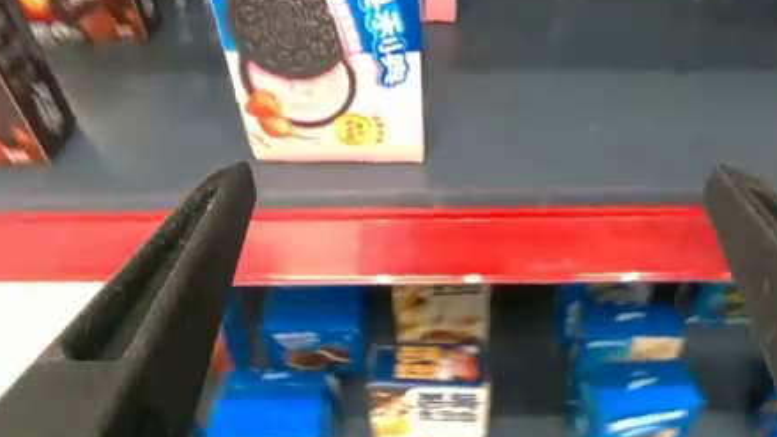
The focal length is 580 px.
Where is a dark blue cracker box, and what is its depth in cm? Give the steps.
Pixel: (639, 397)
Opposite edges: (573, 422), (695, 415)
Span in pixels = sqrt((695 - 573)^2 + (422 - 415)^2) = 122 px
Physical span: about 11.3 cm
Depth = focal length * physical span / span in pixels = 580 * 11.3 / 122 = 53.7 cm
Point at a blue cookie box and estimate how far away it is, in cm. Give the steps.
Pixel: (269, 418)
Opposite edges: (209, 423), (331, 429)
Span in pixels = sqrt((331 - 209)^2 + (429 - 423)^2) = 122 px
Physical span: about 11.8 cm
Depth = focal length * physical span / span in pixels = 580 * 11.8 / 122 = 56.1 cm
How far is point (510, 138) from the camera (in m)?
0.339
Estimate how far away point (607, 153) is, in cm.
32.9
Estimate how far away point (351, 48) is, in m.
0.279
